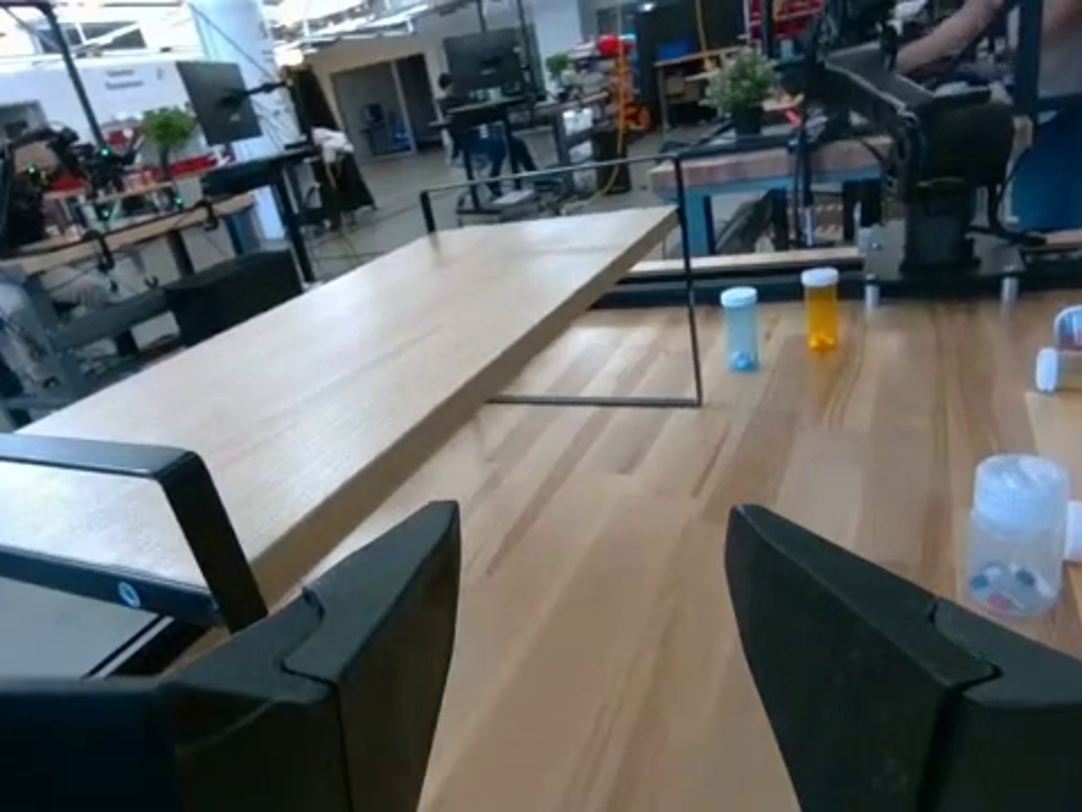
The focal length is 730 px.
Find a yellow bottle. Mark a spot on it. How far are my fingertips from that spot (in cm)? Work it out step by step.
Where the fingertips would meet: pixel (609, 539), depth: about 11.0 cm
Yellow bottle: pixel (819, 280), depth: about 58.4 cm
Ahead = object depth - fingertip depth = 58.4 - 11.0 = 47.4 cm
Right of the fingertips: about 21.3 cm
Down from the fingertips: about -12.4 cm
Straight-line distance = sqrt(ahead^2 + right^2 + down^2) = sqrt(47.4^2 + 21.3^2 + (-12.4)^2) = 53.4 cm
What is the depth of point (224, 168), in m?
3.67
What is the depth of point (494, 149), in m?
4.20
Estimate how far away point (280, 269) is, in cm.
345.0
